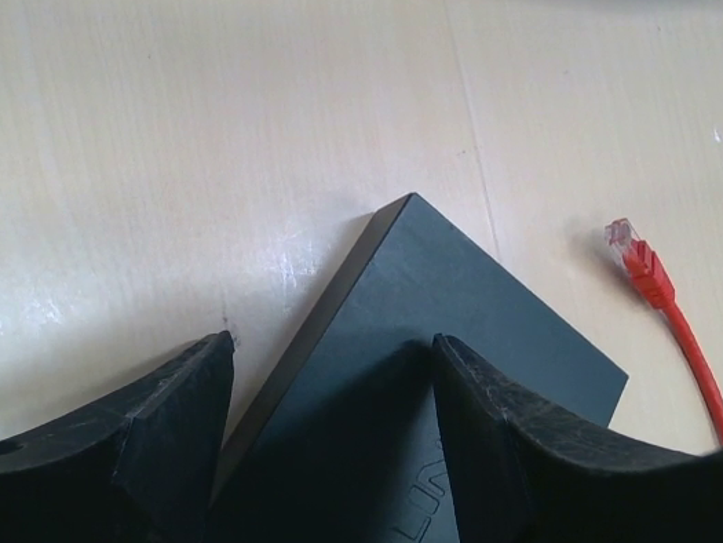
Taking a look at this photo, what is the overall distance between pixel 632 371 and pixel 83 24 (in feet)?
0.733

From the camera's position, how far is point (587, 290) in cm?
20.9

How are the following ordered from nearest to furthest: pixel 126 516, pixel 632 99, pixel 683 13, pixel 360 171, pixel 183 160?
pixel 126 516
pixel 183 160
pixel 360 171
pixel 632 99
pixel 683 13

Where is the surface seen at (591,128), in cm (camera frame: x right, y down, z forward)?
(9.3, -5.8, 22.1)

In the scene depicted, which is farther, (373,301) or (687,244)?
(687,244)

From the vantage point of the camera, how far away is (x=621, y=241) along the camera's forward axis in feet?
0.635

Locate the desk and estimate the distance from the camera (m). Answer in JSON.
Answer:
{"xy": [116, 128], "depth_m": 0.147}

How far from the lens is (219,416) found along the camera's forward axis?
129mm

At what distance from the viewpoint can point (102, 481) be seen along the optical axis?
70 mm

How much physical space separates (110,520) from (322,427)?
0.213 feet

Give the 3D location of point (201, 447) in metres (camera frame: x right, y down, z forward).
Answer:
(-0.035, 0.038, 0.115)

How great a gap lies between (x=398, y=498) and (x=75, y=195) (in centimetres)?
11.6

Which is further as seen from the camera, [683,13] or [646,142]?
[683,13]

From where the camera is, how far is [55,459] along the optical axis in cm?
6.3

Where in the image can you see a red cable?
(697, 361)

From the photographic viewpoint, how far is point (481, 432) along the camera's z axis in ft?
0.302

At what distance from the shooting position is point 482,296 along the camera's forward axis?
0.157 metres

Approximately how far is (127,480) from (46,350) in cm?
7.2

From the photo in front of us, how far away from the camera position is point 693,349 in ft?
0.735
